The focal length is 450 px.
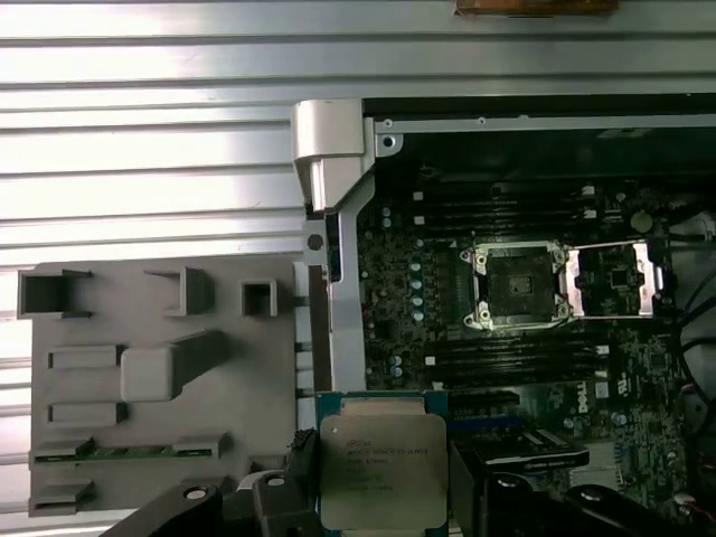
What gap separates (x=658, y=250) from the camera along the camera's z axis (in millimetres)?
394

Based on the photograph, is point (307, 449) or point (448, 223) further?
point (448, 223)

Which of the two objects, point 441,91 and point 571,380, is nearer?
point 571,380

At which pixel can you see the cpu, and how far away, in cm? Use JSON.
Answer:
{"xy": [380, 471], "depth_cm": 14.8}

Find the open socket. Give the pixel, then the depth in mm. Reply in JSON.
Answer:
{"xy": [517, 289], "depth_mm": 380}

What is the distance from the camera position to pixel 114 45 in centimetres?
39.2

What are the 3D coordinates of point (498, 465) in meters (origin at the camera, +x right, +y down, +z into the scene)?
(0.098, 0.132, 0.302)

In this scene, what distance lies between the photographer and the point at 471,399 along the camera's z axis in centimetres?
37.4

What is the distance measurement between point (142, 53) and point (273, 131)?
13.7 cm

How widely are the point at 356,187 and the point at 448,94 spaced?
0.745 feet

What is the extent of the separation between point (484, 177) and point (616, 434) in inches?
9.89

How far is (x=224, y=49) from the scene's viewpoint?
0.398 m

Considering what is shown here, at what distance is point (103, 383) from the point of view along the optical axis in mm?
369

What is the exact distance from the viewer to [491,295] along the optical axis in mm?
378

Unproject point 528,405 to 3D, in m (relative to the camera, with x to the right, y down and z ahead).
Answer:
(0.148, 0.113, 0.378)

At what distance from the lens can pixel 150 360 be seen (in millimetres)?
239

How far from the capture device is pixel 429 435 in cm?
14.8

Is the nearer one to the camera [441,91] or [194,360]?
[194,360]

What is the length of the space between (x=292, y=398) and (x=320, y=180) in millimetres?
219
